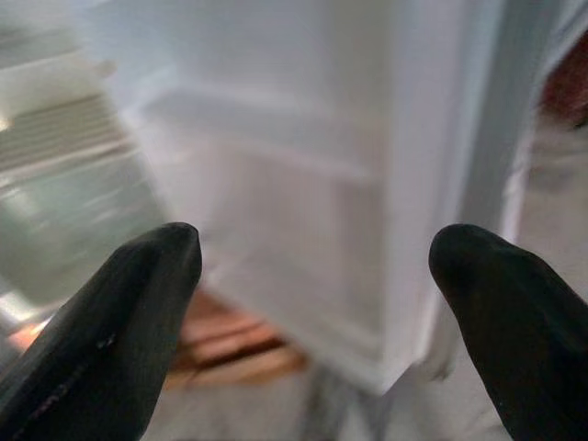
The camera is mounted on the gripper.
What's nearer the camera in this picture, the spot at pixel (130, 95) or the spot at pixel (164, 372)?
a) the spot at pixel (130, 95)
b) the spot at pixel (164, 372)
b
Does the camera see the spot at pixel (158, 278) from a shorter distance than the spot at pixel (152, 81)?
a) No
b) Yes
b
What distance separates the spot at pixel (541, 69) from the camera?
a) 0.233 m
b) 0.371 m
a
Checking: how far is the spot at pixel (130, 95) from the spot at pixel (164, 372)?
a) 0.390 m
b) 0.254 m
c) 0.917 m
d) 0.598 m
a
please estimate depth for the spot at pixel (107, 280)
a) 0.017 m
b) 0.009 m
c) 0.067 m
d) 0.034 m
c
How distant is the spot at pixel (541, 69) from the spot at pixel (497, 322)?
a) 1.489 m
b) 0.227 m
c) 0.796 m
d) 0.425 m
b
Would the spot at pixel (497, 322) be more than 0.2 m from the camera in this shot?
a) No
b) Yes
a
